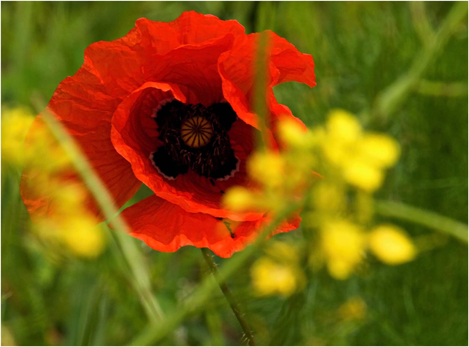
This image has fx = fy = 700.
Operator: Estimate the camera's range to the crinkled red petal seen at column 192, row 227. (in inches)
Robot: about 7.2 in
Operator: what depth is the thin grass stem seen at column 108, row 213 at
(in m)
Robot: about 0.166 m
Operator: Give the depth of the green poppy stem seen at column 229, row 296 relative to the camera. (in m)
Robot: about 0.168 m
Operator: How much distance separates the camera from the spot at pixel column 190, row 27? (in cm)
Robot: about 18.4 cm
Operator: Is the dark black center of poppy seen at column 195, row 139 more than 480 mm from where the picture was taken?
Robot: no
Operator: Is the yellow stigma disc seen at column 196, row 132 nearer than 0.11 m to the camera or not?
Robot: no
